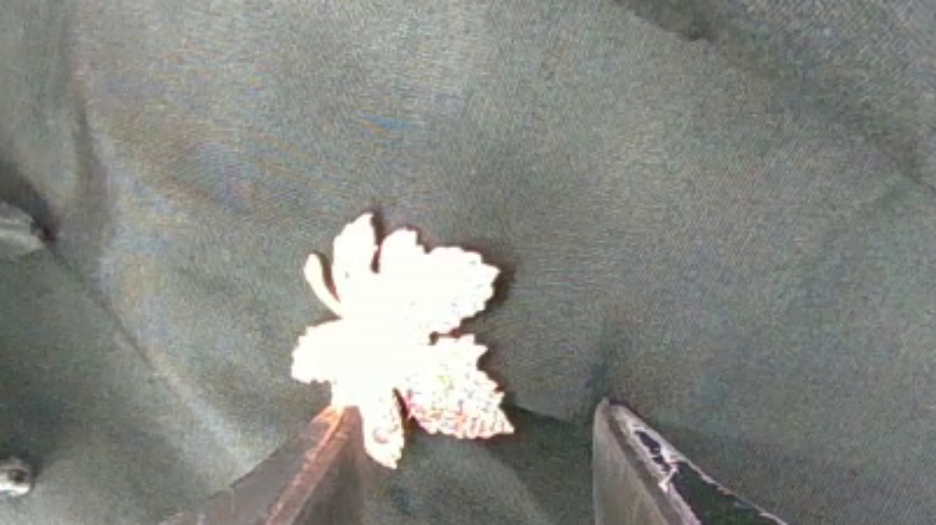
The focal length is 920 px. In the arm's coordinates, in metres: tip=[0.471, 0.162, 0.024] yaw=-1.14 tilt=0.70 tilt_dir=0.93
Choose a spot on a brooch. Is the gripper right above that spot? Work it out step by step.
Brooch: pixel (397, 341)
Going straight down, the gripper lands at: (482, 420)
Offset right in the image ~ -0.015 m
Offset up in the image ~ 0.012 m
Image right, in the arm's axes = (cos(yaw), sin(yaw)) = (cos(-1.14), sin(-1.14)) = (0.418, -0.909)
Image up, in the arm's axes = (-sin(yaw), cos(yaw)) = (0.909, 0.418)
Move = offset right * image right + offset up * image up = -0.015 * (0.418, -0.909) + 0.012 * (0.909, 0.418) = (0.005, 0.019) m
Goal = tip + move = (0.471, 0.162) + (0.005, 0.019) = (0.476, 0.181) m
Length of the move = sqrt(0.005**2 + 0.019**2) = 0.01965 m
Lined up (within 0.02 m)? 0.01965 < 0.02, so yes
